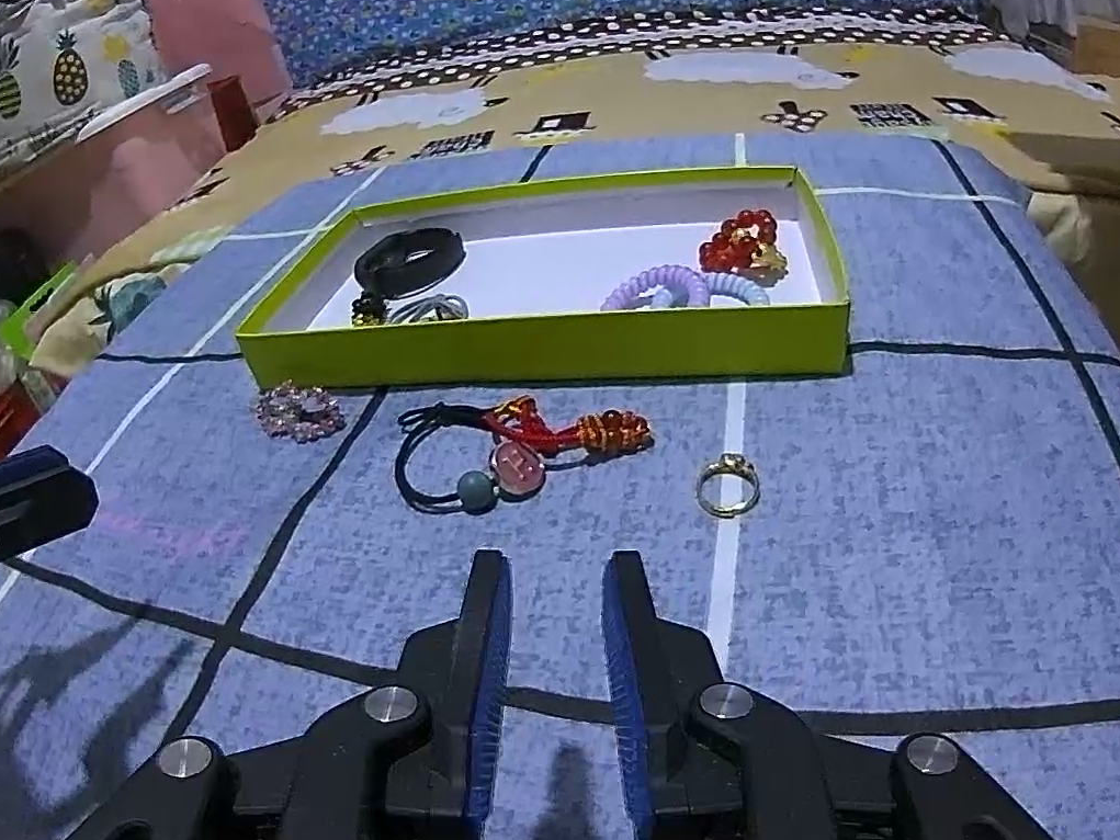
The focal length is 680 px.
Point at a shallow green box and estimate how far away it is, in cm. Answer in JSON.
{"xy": [546, 259], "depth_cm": 36.9}
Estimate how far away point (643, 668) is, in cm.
8.5
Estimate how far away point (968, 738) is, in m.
0.134
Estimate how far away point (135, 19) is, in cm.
95.3
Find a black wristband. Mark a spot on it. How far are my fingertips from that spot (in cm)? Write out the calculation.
Where the fingertips would meet: at (557, 590), depth: about 12.9 cm
Black wristband: at (425, 269), depth: about 36.1 cm
Forward = object depth - fingertip depth = 36.1 - 12.9 = 23.2 cm
Right of the fingertips: about -7.0 cm
Down from the fingertips: about -11.0 cm
Distance = sqrt(forward^2 + right^2 + down^2) = sqrt(23.2^2 + (-7.0)^2 + (-11.0)^2) = 26.6 cm
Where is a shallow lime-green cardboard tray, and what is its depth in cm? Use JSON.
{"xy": [680, 343], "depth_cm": 25.7}
